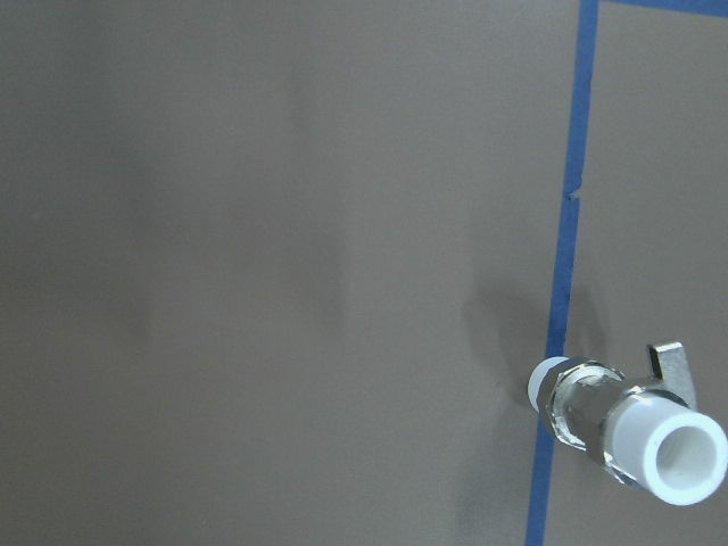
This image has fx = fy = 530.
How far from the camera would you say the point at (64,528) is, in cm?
25.9cm
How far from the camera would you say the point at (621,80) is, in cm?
27.1cm
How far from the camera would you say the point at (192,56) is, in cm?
25.1cm
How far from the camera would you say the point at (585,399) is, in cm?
22.5cm
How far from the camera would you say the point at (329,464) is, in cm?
26.9cm
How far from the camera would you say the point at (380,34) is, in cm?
25.9cm
